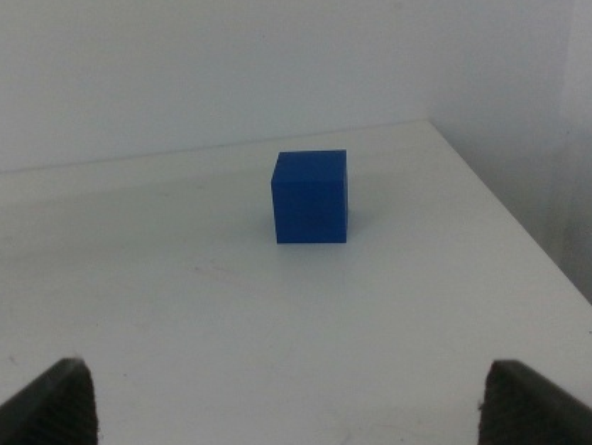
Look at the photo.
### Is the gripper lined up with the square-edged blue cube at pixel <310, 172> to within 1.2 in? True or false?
false

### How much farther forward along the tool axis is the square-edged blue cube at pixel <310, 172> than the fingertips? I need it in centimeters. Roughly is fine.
32 cm or so.

